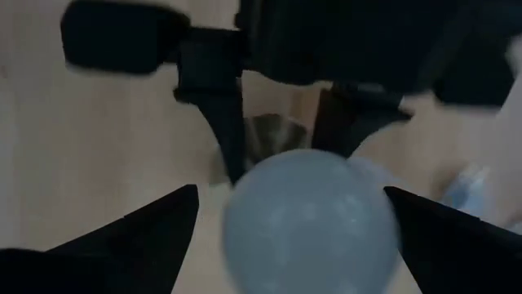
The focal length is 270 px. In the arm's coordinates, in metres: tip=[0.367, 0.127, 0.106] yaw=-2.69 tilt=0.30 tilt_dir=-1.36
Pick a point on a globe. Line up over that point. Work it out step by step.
Globe: pixel (310, 220)
Going straight down, the gripper lands at: (289, 193)
Gap right in the picture ≈ 0.001 m
Gap up in the picture ≈ -0.002 m
Picture right, in the arm's axes = (cos(yaw), sin(yaw)) = (cos(-2.69), sin(-2.69)) = (-0.900, -0.436)
Picture up, in the arm's axes = (-sin(yaw), cos(yaw)) = (0.436, -0.900)
Move = gap right × picture right + gap up × picture up = 0.001 × (-0.900, -0.436) + (-0.002) × (0.436, -0.900) = (-0.002, 0.001) m
New position = tip + move = (0.367, 0.127) + (-0.002, 0.001) = (0.365, 0.128) m
Distance to move = √((-0.002)² + 0.001²) = 0.002 m
Lined up to begin with (within 0.02 m)? 0.002 < 0.02, so yes
